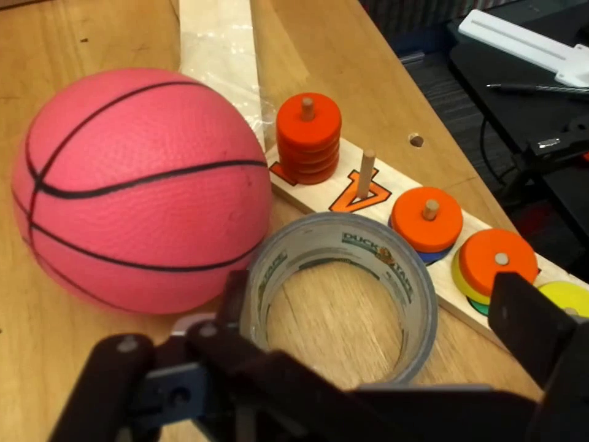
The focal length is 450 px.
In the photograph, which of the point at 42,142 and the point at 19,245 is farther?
the point at 19,245

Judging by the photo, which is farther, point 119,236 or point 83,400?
point 119,236

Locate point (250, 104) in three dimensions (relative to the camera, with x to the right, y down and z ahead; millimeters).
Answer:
(-29, -78, 299)

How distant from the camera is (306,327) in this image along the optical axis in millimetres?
249

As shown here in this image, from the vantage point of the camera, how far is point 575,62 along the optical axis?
49.3cm

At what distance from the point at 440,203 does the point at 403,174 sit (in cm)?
5.4

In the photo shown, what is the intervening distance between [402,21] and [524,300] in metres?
1.370

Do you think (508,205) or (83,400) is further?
(508,205)

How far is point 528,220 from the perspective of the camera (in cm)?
58.7

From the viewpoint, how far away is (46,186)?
6.55 inches

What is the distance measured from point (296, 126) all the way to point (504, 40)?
391 millimetres

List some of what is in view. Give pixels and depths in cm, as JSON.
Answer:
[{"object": "wooden peg board", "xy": [447, 282], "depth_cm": 24.4}, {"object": "pink ball", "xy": [143, 190], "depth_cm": 16.5}]

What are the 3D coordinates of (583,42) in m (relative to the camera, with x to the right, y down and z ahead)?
(0.325, -0.201, 0.513)

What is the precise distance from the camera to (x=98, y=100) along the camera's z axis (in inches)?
6.73

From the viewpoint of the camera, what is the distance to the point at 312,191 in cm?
27.5

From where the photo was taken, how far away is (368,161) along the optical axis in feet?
0.783

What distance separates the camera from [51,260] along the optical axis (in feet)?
0.586

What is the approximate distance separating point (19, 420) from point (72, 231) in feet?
0.442
